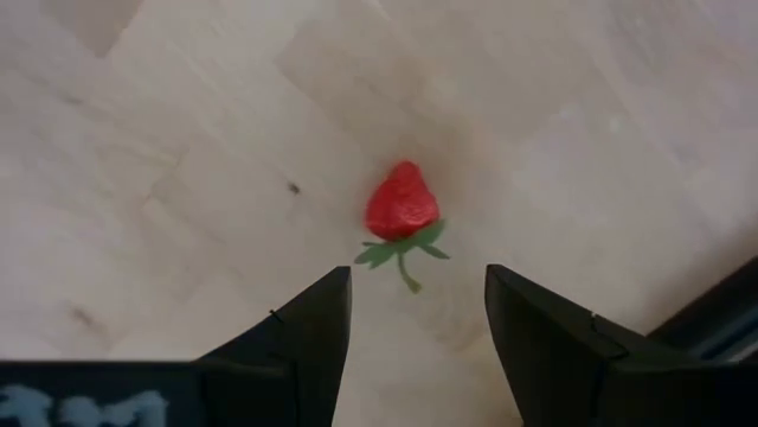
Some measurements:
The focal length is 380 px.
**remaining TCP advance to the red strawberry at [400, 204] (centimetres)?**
Ignoring sideways offset, the red strawberry at [400, 204] is ahead of the fingertips along the gripper's axis by 5.7 cm.

